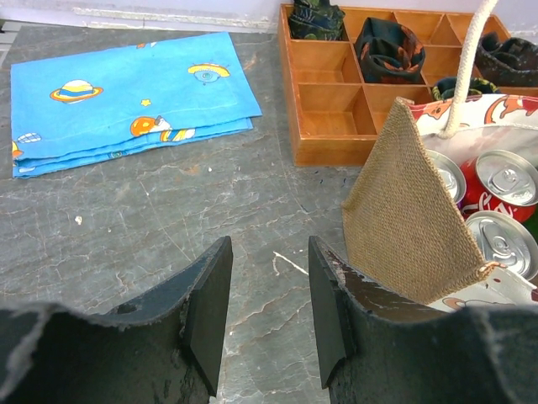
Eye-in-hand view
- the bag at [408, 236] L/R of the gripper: Right
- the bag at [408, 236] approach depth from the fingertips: 1.9 inches
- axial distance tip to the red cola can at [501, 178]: 3.6 inches
